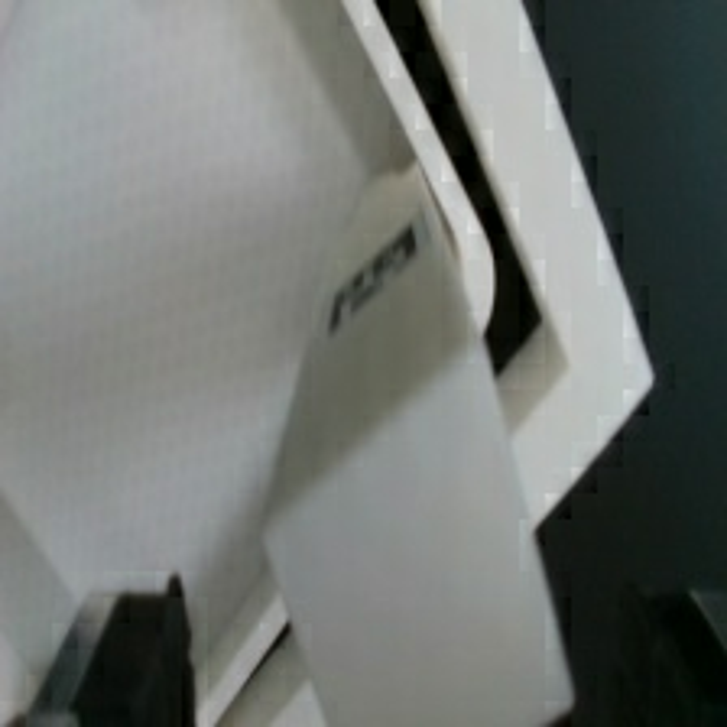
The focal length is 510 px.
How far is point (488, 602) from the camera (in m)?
0.065
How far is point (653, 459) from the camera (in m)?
0.202
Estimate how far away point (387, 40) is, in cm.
15.5
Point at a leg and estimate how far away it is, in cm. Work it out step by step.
Position in the image: (391, 488)
Edges: (275, 494), (505, 437)
Apparent span = sqrt((505 - 275)^2 + (494 - 437)^2) = 237 px
Actual span ≈ 3.0 cm
Depth = focal length * actual span / apparent span = 510 * 3.0 / 237 = 6.5 cm
